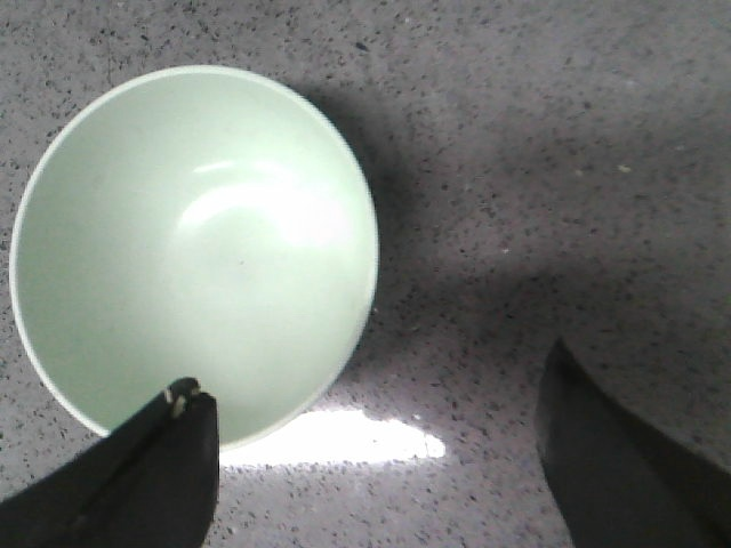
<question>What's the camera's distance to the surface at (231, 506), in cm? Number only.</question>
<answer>23.9</answer>
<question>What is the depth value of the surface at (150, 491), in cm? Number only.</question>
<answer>8.7</answer>
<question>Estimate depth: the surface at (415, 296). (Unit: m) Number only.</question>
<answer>0.237</answer>
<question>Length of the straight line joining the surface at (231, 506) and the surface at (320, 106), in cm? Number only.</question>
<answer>17.7</answer>
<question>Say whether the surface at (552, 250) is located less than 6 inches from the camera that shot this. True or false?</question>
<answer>False</answer>
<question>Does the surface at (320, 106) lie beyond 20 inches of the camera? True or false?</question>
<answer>False</answer>
